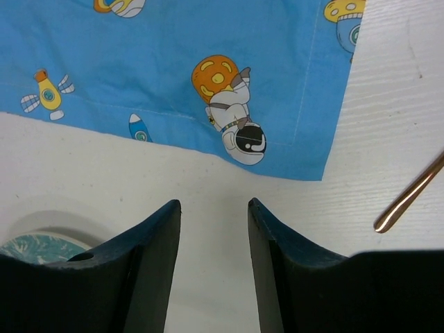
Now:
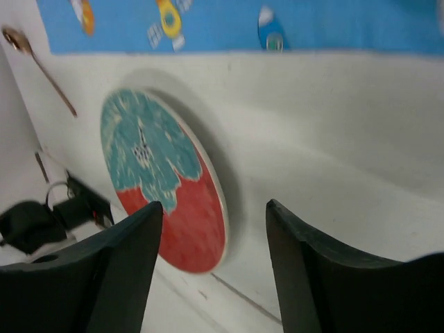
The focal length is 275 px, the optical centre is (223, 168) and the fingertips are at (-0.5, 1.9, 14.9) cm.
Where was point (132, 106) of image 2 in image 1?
[29, 247]
